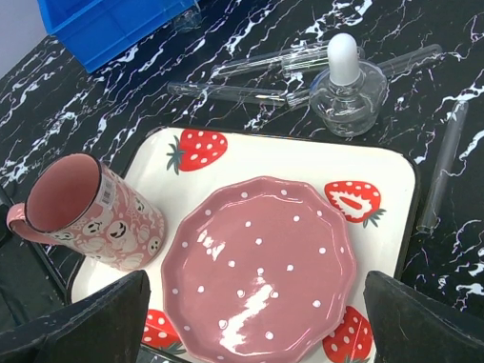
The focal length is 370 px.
Input: Nudging the pink cup so it sits further from the image's vertical centre line means moving it which way, right or left?
Output: left
Input: Moving sideways at a steady speed, the pink cup would exit the picture slowest by heading which way, left or right?
Output: right
